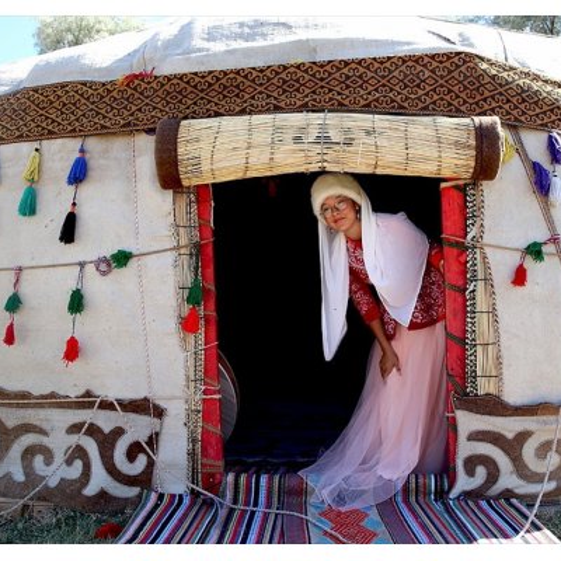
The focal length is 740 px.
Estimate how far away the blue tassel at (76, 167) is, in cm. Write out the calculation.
Endpoints: (83, 142), (68, 185)
Real size ≈ 21.7 cm
Size in the image = √((83 − 68)² + (185 − 142)²) = 46 px
Distance = focal length × real size ÷ size in the image = 740 × 21.7 ÷ 46 = 349.1 cm
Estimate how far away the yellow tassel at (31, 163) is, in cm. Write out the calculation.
Endpoints: (35, 147), (30, 183)
Real size ≈ 17.9 cm
Size in the image = √((35 − 30)² + (183 − 147)²) = 36 px
Distance = focal length × real size ÷ size in the image = 740 × 17.9 ÷ 36 = 367.9 cm
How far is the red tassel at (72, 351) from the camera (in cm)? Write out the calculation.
Endpoints: (74, 335), (68, 364)
Real size ≈ 13.8 cm
Size in the image = √((74 − 68)² + (364 − 335)²) = 30 px
Distance = focal length × real size ÷ size in the image = 740 × 13.8 ÷ 30 = 340.4 cm
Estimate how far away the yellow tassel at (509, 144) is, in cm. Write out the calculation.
Endpoints: (507, 129), (505, 164)
Real size ≈ 16.1 cm
Size in the image = √((507 − 505)² + (164 − 129)²) = 35 px
Distance = focal length × real size ÷ size in the image = 740 × 16.1 ÷ 35 = 340.4 cm
